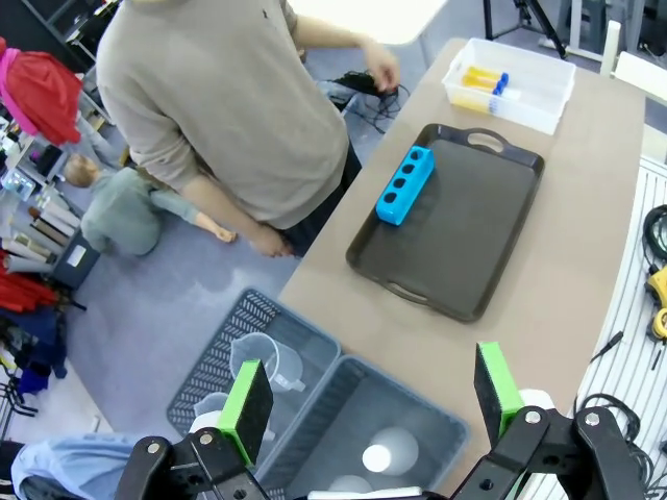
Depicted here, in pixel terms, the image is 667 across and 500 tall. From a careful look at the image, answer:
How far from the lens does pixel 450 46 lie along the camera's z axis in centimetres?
95.4

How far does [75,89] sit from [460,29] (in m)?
2.772

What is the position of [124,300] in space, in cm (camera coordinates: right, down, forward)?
(-143.0, 29.7, 226.2)

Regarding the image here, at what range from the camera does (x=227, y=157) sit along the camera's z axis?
2.420 ft

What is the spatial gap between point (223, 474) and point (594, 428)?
3.81 inches

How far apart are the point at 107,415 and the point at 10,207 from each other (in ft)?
12.300

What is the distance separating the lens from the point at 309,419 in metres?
0.546

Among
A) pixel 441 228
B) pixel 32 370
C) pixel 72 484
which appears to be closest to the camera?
pixel 441 228

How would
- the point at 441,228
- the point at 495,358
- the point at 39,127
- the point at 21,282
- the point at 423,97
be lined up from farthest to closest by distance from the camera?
the point at 21,282 > the point at 39,127 > the point at 423,97 > the point at 441,228 > the point at 495,358

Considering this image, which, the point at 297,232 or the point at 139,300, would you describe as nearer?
the point at 297,232

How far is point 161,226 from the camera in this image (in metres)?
2.381

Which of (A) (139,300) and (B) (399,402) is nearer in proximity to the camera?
(B) (399,402)

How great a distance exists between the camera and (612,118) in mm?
697

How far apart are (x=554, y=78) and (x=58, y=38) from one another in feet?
21.332

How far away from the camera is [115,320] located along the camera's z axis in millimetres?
2217

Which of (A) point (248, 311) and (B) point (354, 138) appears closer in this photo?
(A) point (248, 311)

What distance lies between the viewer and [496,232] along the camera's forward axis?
68.5 centimetres

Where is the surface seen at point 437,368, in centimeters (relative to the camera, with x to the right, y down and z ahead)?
(17.3, 19.4, 62.3)

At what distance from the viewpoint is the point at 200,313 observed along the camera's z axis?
6.564 ft

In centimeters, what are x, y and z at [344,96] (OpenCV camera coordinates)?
(4.3, -96.3, 214.4)

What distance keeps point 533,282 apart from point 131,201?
2166 mm

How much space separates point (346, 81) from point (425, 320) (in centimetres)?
192.0

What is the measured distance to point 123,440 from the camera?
1.300 metres
